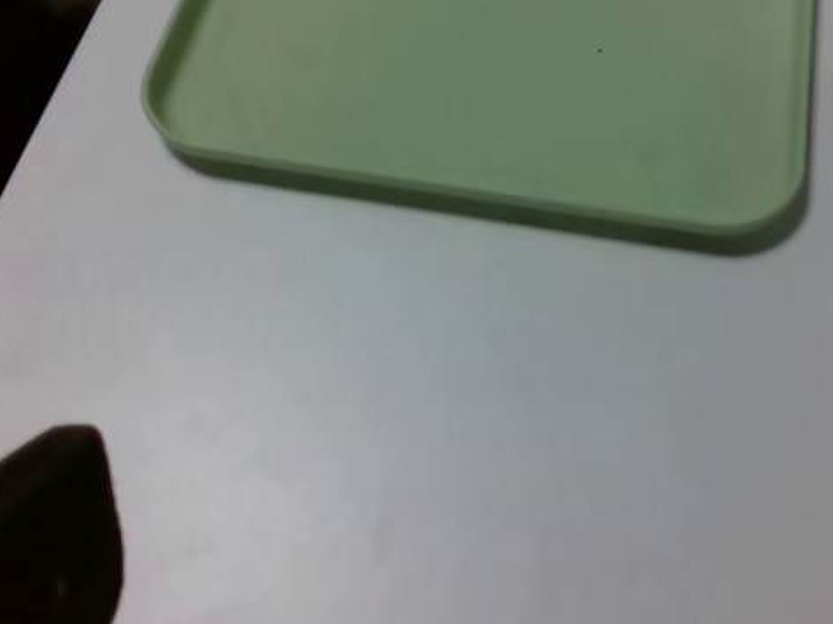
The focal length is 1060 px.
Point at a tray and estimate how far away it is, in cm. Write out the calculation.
Position in the image: (507, 13)
Edge pixels: (183, 0), (814, 30)
Apparent size = √((814 − 183)² + (30 − 0)²) = 632 px
Real size ≈ 24.1 cm
Depth = focal length × real size ÷ apparent size = 1060 × 24.1 ÷ 632 = 40.4 cm
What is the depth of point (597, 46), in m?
0.404
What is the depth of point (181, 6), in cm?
41.0
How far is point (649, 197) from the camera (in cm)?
37.1
